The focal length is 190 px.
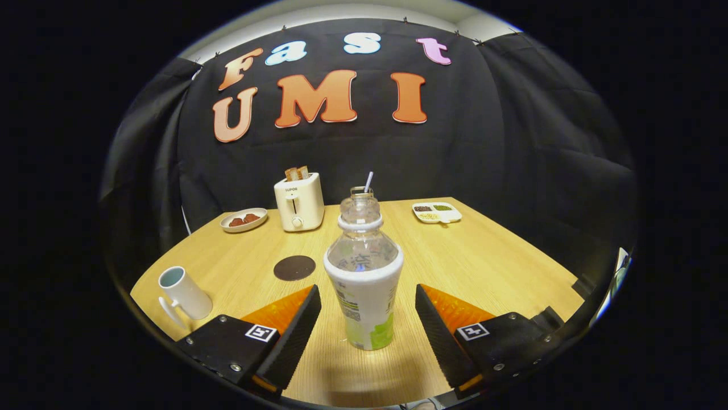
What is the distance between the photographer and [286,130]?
0.68 metres

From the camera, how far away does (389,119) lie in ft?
2.30

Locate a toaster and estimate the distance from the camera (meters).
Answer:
(298,201), 0.501 meters

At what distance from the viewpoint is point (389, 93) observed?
2.144ft

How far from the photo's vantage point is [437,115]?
706 millimetres

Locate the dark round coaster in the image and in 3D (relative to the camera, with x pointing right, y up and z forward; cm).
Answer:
(294, 267), at (-16.0, -13.5, 35.9)

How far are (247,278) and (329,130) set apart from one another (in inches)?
26.64

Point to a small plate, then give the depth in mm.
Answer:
(244, 219), 602 mm

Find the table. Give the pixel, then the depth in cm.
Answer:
(483, 262), 32.9 cm

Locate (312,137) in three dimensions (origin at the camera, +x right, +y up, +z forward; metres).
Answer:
(-0.238, 0.360, 0.699)

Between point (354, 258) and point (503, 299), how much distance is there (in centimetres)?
28.5

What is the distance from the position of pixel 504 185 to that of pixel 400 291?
93.7cm

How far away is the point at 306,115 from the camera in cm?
65.7

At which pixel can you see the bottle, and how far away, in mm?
[364, 273], 117 mm

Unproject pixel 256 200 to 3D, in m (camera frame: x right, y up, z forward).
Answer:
(-0.555, 0.066, 0.794)

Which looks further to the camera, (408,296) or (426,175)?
(426,175)

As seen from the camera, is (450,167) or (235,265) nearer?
(235,265)

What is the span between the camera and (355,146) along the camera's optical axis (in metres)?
0.73

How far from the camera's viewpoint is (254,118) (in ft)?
2.11

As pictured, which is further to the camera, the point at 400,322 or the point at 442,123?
the point at 442,123

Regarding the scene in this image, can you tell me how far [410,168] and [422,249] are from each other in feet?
1.65

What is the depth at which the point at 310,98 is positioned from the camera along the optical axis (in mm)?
628

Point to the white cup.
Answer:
(183, 292)
